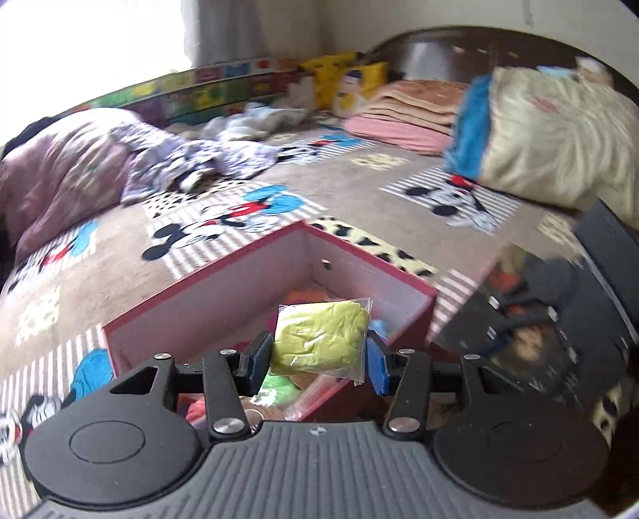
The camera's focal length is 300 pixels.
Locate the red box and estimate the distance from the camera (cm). (224, 294), 33.8cm
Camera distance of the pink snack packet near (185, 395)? I can't spot any pink snack packet.
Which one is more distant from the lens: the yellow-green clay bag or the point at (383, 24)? The point at (383, 24).
